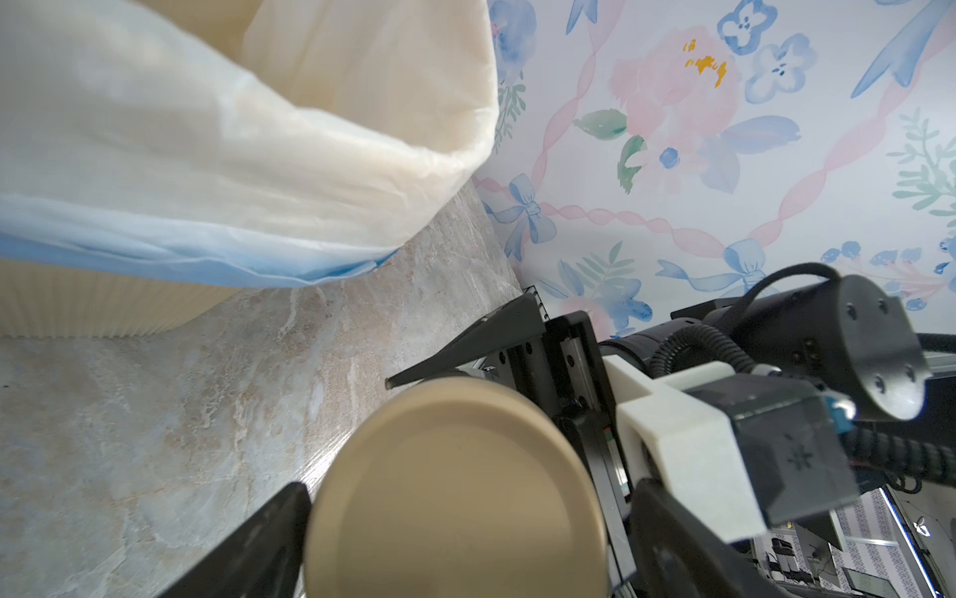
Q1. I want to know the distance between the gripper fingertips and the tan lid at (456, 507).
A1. roughly 1.4 cm

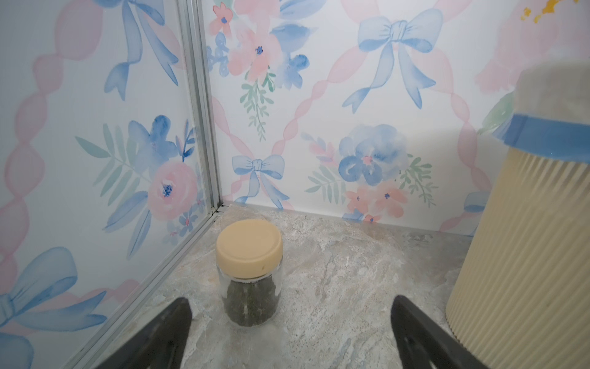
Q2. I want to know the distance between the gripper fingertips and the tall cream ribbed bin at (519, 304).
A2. roughly 24.9 cm

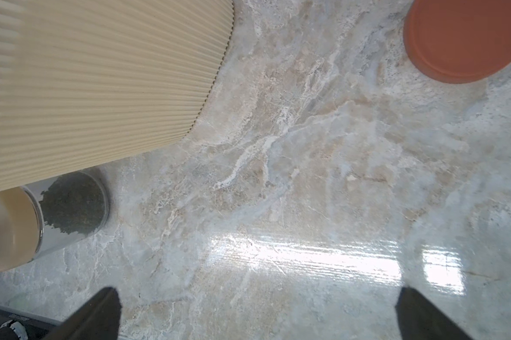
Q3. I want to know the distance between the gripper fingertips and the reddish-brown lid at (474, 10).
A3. roughly 24.2 cm

